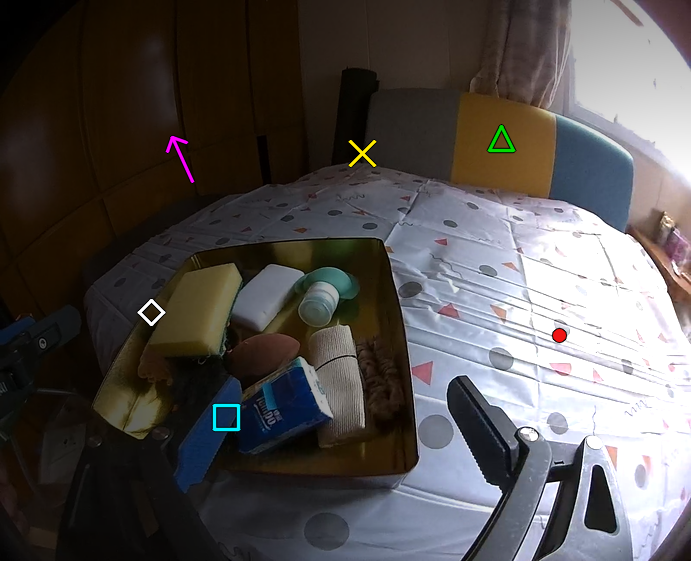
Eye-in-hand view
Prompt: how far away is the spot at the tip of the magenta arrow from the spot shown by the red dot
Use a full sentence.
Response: The spot shown by the red dot and the spot at the tip of the magenta arrow sit about 1201 millimeters from each other.

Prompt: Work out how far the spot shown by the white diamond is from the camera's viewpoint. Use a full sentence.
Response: From where the picture was taken, the spot shown by the white diamond is about 253 millimeters away.

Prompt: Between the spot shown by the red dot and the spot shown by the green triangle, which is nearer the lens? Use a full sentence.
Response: Between the spot shown by the red dot and the spot shown by the green triangle, the nearer to the camera turns out to be the spot shown by the red dot.

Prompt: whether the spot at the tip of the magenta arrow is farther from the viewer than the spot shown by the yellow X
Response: no

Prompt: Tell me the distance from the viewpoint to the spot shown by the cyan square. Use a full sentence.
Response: The spot shown by the cyan square is at a depth of 91 millimeters.

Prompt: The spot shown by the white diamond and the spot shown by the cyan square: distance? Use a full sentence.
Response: The vector from the spot shown by the white diamond to the spot shown by the cyan square has a length of 242 millimeters.

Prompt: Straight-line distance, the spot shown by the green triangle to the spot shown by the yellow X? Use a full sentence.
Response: Going straight from the spot shown by the green triangle to the spot shown by the yellow X covers 583 millimeters.

